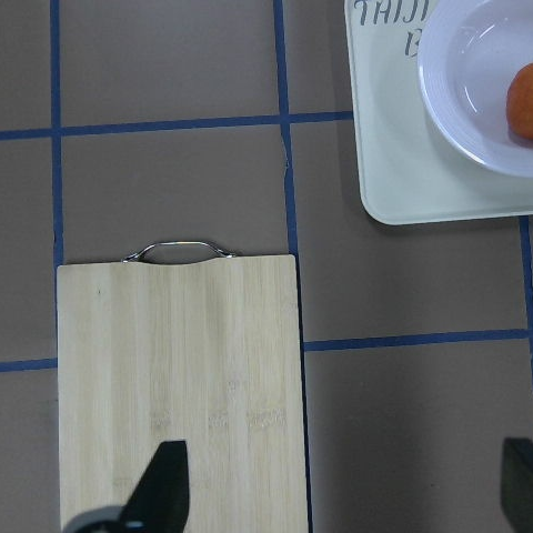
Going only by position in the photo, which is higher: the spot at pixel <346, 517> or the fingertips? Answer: the fingertips
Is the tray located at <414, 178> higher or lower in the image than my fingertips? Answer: higher
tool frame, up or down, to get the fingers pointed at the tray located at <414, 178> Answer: up
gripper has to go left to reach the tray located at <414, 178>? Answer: no
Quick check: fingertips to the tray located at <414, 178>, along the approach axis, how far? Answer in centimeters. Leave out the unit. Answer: 38.9
